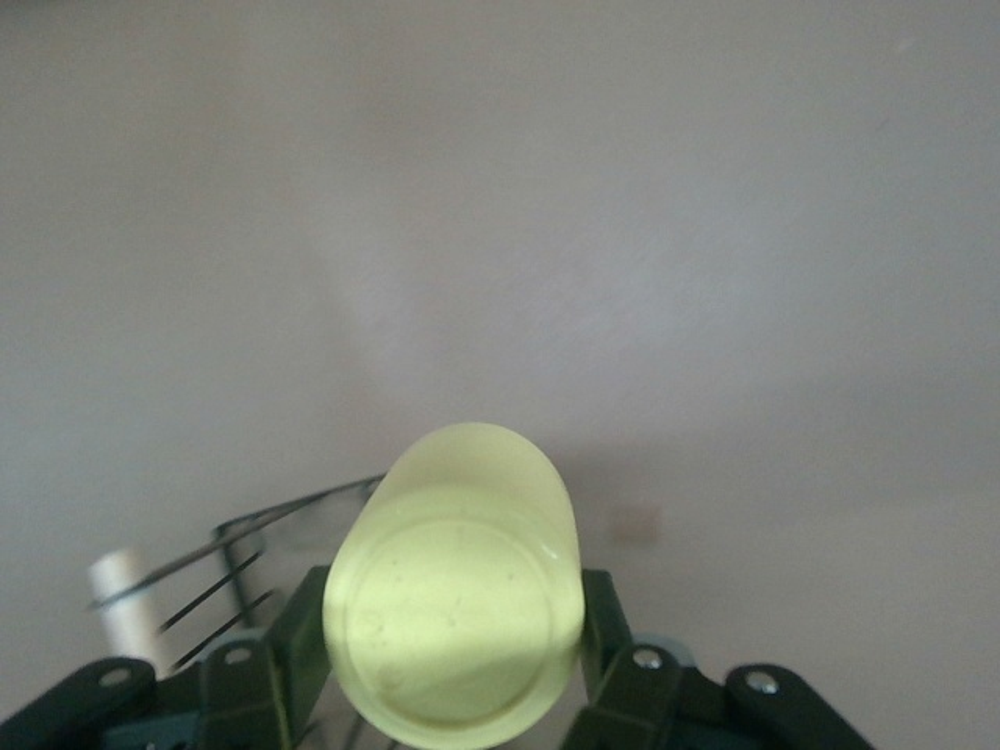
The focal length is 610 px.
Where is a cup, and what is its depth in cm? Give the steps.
Pixel: (453, 597)
Opposite edges: (327, 586), (580, 586)
Apparent size = 580 - 327 = 253 px
Actual size ≈ 5.5 cm
Distance from the camera = focal length × actual size / apparent size = 610 × 5.5 / 253 = 13.3 cm
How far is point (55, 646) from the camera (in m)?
0.42
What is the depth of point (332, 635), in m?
0.13
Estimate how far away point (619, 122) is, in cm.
37.3
